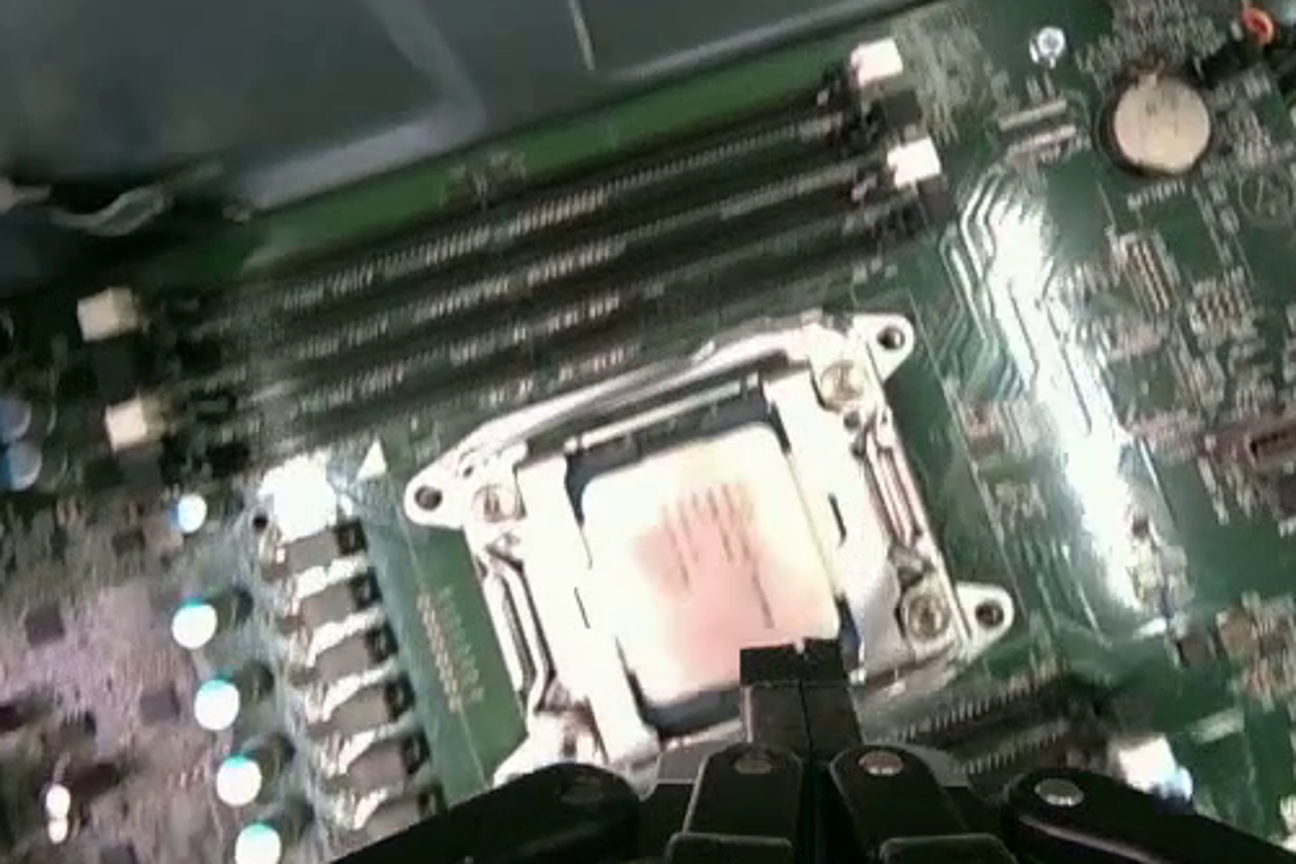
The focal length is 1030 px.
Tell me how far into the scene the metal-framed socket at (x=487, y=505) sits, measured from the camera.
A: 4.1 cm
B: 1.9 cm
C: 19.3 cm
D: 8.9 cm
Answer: C
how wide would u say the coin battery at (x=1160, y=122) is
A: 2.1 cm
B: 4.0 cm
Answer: A
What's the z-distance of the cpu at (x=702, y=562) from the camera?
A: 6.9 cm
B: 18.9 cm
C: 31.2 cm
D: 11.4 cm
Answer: B
